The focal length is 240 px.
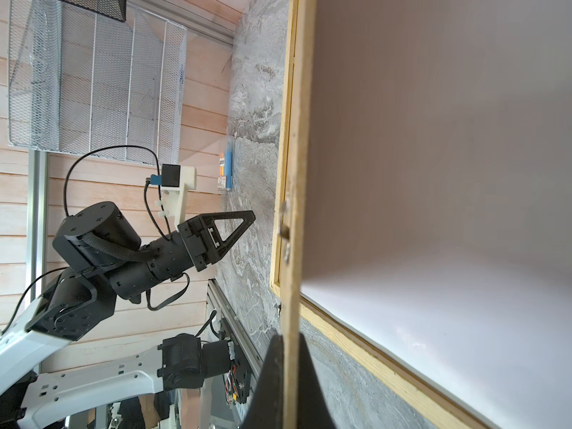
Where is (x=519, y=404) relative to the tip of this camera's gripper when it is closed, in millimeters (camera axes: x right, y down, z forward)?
(128, 47, 36)

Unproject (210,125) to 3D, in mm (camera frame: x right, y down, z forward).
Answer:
(-241, -265, 756)

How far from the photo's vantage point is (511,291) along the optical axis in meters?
0.136

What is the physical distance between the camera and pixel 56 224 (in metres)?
0.618

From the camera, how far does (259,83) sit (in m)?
0.498

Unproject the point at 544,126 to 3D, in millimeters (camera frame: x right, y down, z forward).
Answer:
(138, -44, 127)

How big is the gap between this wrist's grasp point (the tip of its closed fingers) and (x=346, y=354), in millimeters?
185

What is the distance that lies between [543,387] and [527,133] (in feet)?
0.412

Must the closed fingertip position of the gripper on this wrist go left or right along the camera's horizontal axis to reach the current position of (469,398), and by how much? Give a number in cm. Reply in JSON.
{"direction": "right", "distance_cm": 11.6}

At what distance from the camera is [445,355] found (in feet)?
0.541

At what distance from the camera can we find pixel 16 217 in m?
0.580

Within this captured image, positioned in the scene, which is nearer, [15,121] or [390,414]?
[390,414]

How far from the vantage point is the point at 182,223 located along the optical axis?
30.9 centimetres

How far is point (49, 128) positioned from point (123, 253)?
1.627 feet

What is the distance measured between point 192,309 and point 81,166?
509 millimetres

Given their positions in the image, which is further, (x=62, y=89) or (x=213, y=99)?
(x=213, y=99)

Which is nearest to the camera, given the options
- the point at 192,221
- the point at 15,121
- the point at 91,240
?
the point at 91,240

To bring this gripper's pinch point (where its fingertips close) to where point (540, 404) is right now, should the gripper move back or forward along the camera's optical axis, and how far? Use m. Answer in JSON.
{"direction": "forward", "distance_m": 0.029}

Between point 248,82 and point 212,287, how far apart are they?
22.32 inches

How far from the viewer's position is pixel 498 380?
0.139 m

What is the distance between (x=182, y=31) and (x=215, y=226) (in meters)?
0.561

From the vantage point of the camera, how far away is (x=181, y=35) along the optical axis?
0.613 meters

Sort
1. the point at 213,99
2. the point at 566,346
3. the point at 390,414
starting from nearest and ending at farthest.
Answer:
the point at 566,346 < the point at 390,414 < the point at 213,99

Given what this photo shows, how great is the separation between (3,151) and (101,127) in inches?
8.23

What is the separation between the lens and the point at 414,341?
18.4 cm

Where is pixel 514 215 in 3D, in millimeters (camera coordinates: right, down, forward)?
(130, 1, 136)

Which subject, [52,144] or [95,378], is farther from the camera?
[52,144]
